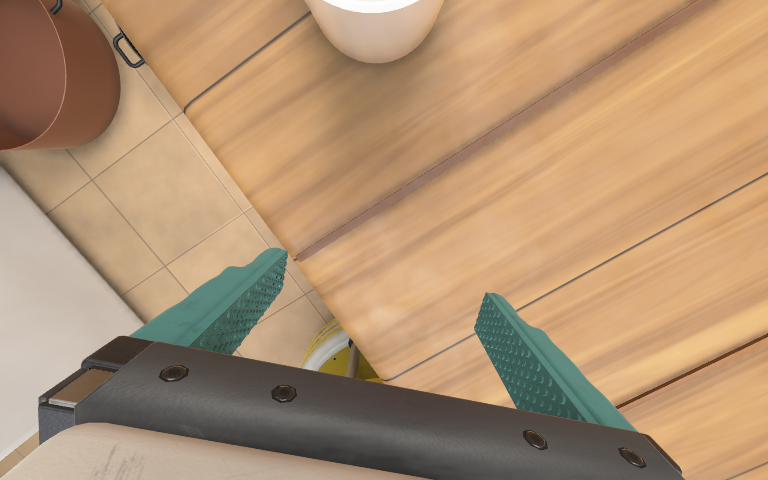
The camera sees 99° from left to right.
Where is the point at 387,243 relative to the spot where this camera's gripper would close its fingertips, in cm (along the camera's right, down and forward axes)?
(0.3, -2.6, 6.6)

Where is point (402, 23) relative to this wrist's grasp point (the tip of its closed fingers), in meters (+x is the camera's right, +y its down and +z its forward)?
(0.009, -0.129, -0.032)

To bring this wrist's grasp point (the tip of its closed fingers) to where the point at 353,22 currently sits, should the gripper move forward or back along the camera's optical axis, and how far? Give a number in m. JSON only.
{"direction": "back", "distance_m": 0.037}

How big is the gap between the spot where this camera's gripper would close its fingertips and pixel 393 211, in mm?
78

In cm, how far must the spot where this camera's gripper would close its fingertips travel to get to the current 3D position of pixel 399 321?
9.1

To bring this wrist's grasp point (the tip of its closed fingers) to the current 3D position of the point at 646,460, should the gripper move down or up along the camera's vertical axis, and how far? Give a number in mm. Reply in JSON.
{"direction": "down", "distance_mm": 16}

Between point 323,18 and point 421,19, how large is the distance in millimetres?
48

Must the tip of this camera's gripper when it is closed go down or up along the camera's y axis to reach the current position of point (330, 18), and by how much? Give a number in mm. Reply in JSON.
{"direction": "up", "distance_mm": 132}

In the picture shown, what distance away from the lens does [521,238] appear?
24.9 cm

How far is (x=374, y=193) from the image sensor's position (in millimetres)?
240

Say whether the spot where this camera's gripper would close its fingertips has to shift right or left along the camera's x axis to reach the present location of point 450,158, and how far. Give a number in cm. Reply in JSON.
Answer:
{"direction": "right", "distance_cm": 4.7}

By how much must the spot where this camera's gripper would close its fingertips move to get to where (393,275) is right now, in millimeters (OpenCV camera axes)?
(7, -1, 73)

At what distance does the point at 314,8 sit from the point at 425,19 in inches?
2.15

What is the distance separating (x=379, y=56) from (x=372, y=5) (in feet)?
0.22

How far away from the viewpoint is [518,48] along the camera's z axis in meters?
0.22

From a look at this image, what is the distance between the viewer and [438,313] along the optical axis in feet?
0.87

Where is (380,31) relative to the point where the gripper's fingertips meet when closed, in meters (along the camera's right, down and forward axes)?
(-0.002, -0.128, -0.028)

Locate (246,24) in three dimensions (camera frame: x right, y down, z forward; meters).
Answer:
(-0.089, -0.140, 0.213)

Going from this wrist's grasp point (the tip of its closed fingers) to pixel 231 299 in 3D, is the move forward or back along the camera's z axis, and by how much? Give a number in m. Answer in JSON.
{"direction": "back", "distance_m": 0.069}

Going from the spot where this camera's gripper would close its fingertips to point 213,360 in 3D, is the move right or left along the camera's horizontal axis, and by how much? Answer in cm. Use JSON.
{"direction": "left", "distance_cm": 3.5}
